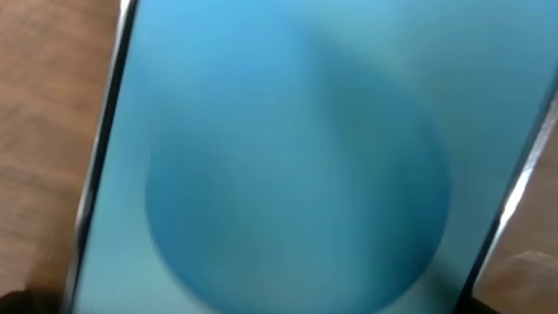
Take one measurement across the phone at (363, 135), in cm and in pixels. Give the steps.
Actual span ≈ 7.2 cm
Opposite edges: (108, 85), (530, 169)
Apparent span = √((530 - 108)² + (169 - 85)²) = 430 px
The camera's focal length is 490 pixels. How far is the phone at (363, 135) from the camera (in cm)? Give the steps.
Depth = focal length × actual span / apparent span = 490 × 7.2 / 430 = 8.2 cm
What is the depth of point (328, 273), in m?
0.09
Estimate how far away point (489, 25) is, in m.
0.07
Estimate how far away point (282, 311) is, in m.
0.09
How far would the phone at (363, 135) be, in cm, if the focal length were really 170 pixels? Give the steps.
Depth = focal length × actual span / apparent span = 170 × 7.2 / 430 = 2.8 cm
